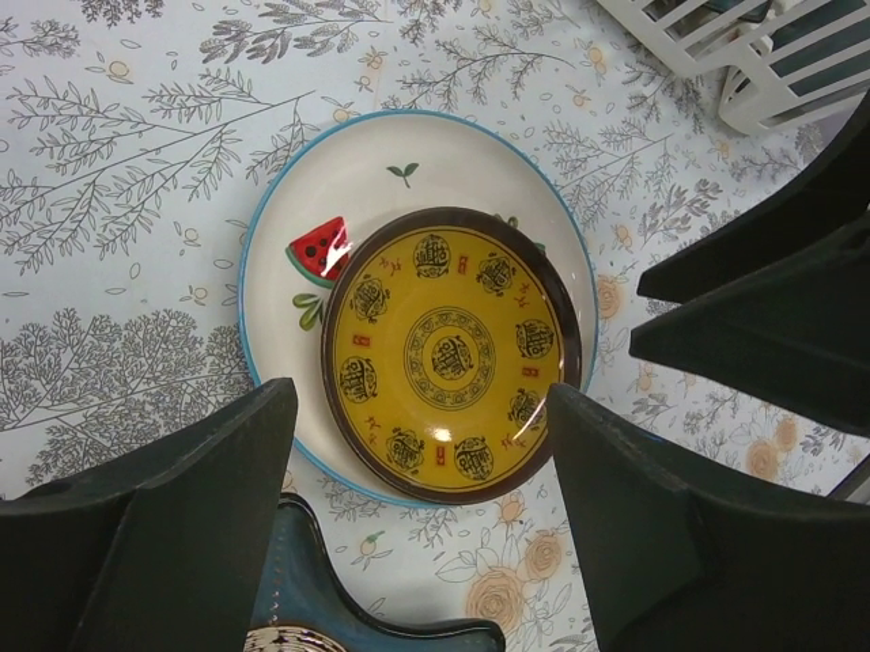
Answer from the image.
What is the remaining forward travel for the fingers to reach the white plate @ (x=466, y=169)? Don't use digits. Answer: eighteen centimetres
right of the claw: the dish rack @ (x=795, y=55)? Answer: yes
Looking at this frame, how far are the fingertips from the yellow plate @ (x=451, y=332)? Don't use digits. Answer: fourteen centimetres
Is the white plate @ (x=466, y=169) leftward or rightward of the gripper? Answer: right
